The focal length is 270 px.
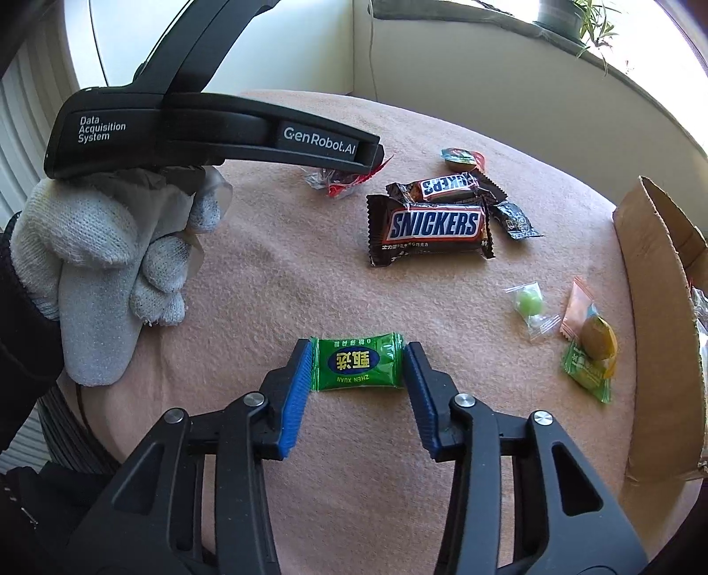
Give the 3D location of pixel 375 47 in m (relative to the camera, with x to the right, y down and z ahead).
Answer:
(0.051, -0.606, 0.520)

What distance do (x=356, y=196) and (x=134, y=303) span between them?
0.508 feet

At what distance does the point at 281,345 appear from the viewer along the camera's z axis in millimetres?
125

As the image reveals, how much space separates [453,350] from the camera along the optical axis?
0.409ft

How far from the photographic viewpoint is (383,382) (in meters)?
0.110

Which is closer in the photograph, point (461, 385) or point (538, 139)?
point (461, 385)

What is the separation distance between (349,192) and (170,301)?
0.138 metres

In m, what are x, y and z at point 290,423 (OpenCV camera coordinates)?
(-0.021, 0.045, 0.076)

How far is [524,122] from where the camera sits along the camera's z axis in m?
0.479

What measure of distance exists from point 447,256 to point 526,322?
6.2cm

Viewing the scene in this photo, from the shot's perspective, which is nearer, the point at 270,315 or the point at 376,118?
the point at 270,315

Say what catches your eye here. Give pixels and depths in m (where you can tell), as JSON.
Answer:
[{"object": "green candy", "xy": [359, 365], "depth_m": 0.114}, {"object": "pink cloth", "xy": [310, 274], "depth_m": 0.149}, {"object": "cardboard box", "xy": [655, 310]}, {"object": "small dark packet", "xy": [513, 219], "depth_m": 0.165}, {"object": "blue jelly cup", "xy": [460, 159], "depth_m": 0.192}]

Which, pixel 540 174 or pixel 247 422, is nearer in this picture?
pixel 247 422

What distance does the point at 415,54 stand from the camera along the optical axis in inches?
19.23

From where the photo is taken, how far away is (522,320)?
0.133 meters

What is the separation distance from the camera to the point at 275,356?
4.80 inches

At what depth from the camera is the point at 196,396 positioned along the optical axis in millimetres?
108

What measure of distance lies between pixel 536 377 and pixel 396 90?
2.398ft
